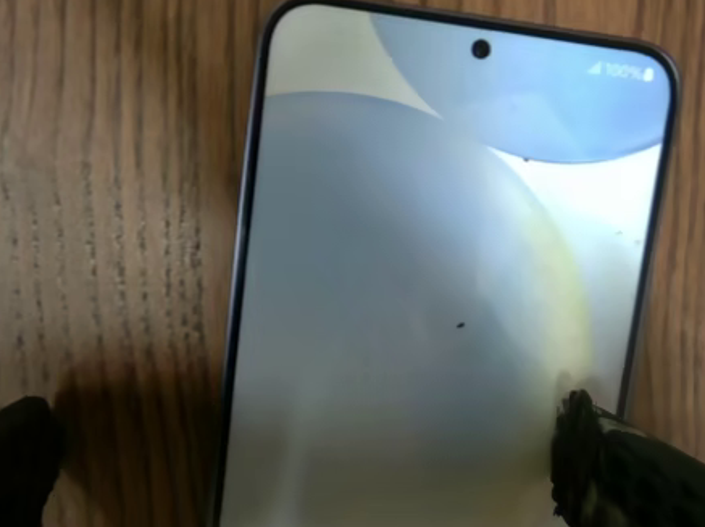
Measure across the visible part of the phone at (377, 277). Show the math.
Real size ≈ 8.3 cm
Edge pixels: (233, 260), (640, 310)
Size in the image = √((640 − 233)² + (310 − 260)²) = 410 px
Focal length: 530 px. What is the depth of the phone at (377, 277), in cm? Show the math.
Distance = focal length × real size ÷ size in the image = 530 × 8.3 ÷ 410 = 10.7 cm
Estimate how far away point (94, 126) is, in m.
0.100
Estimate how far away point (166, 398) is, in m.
0.104
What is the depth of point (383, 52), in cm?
9.8
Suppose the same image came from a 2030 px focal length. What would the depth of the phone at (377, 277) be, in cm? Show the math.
Distance = focal length × real size ÷ size in the image = 2030 × 8.3 ÷ 410 = 41.1 cm
